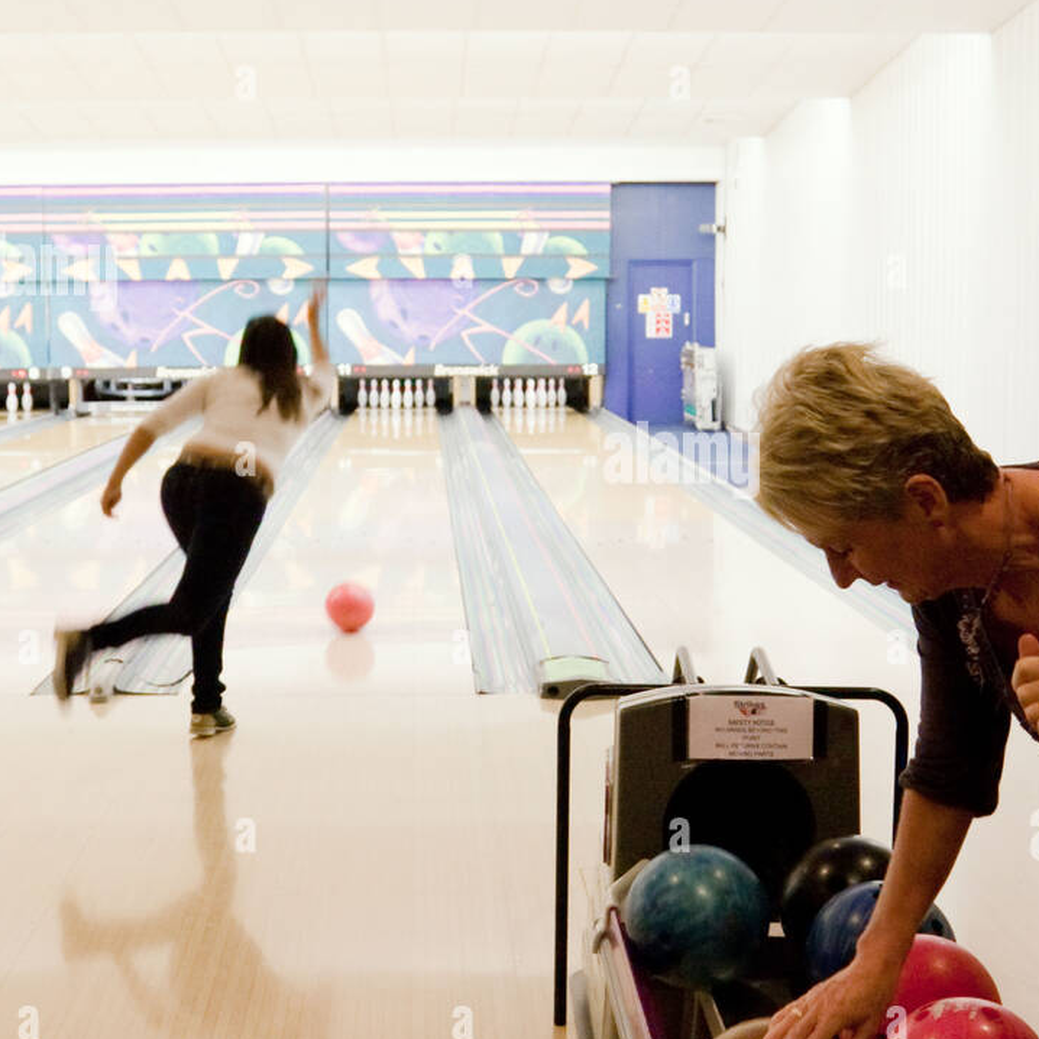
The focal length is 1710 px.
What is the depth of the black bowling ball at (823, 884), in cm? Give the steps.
Edges: (784, 936), (887, 847)
Real span ≈ 19.2 cm
Span in pixels = √((887 − 784)² + (936 − 847)²) = 136 px
Distance = focal length × real span ÷ span in pixels = 1710 × 19.2 ÷ 136 = 241.4 cm
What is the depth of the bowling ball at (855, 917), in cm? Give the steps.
Edges: (804, 962), (944, 916)
Real span ≈ 19.1 cm
Span in pixels = √((944 − 804)² + (962 − 916)²) = 147 px
Distance = focal length × real span ÷ span in pixels = 1710 × 19.1 ÷ 147 = 222.2 cm
